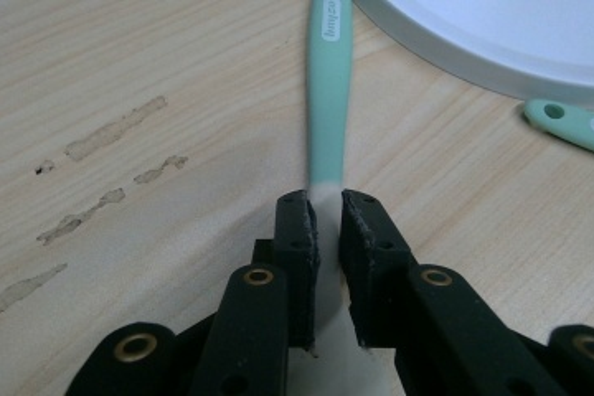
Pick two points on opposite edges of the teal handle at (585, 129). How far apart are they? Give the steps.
Real size ≈ 1.3 cm
Edge pixels: (580, 145), (592, 112)
Apparent size = sqrt((592 - 580)^2 + (145 - 112)^2) = 35 px
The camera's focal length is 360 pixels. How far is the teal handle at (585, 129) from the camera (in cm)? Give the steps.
Depth = focal length * real size / apparent size = 360 * 1.3 / 35 = 13.4 cm
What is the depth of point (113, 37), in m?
0.146
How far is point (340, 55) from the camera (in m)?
0.143
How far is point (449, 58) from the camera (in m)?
0.140
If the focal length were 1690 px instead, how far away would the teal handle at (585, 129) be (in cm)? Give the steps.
Depth = focal length * real size / apparent size = 1690 * 1.3 / 35 = 62.8 cm
